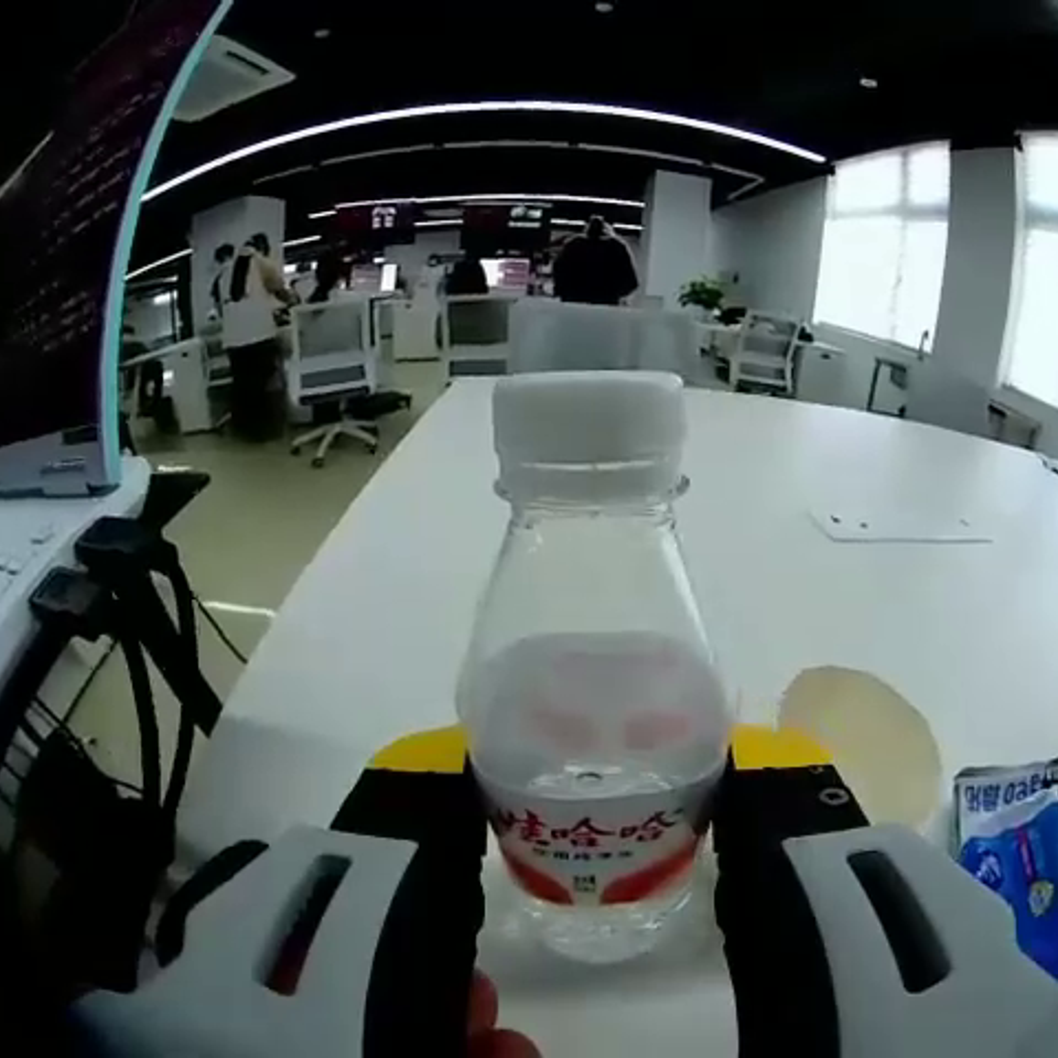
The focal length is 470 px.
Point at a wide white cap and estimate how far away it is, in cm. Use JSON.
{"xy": [578, 435], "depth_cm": 6.4}
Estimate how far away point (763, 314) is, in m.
2.929
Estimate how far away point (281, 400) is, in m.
2.341
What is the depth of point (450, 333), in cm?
213.2
